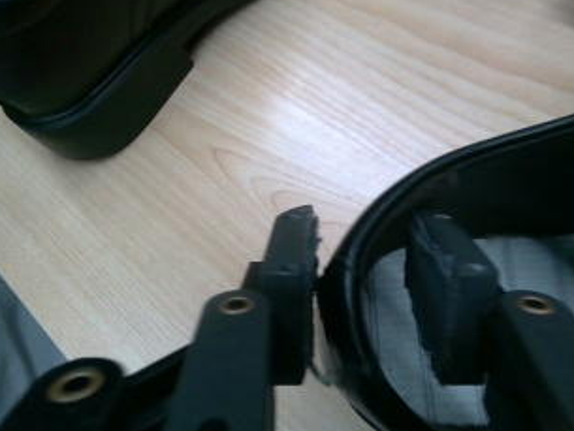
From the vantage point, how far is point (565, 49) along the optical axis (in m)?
0.178

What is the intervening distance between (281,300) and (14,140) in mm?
280

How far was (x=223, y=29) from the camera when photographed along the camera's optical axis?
25.5 centimetres

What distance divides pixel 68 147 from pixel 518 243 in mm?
231

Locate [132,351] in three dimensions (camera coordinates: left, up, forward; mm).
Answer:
(73, -65, 204)

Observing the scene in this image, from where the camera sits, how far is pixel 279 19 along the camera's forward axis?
243 mm

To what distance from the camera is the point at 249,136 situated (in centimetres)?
22.2

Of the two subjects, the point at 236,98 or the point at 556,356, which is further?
the point at 236,98

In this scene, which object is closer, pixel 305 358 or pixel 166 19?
pixel 305 358

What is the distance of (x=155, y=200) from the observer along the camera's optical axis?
229mm

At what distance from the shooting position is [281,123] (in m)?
0.218

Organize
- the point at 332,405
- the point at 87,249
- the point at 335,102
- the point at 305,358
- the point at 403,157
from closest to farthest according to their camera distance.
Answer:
the point at 305,358
the point at 332,405
the point at 403,157
the point at 335,102
the point at 87,249

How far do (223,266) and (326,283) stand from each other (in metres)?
0.117

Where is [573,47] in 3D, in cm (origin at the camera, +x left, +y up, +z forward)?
(-13.3, 7.8, 17.7)

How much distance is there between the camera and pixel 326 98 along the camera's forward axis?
0.214 metres

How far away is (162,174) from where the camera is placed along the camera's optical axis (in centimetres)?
23.3

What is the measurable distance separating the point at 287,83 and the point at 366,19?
56 mm

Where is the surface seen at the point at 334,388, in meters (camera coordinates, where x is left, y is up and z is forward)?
(-0.020, -0.071, 0.166)

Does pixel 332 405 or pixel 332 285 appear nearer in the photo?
pixel 332 285

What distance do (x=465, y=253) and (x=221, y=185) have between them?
0.160 metres

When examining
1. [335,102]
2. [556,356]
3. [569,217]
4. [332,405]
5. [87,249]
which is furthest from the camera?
[87,249]

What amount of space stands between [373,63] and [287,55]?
0.051m

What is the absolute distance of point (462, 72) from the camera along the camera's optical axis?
192mm
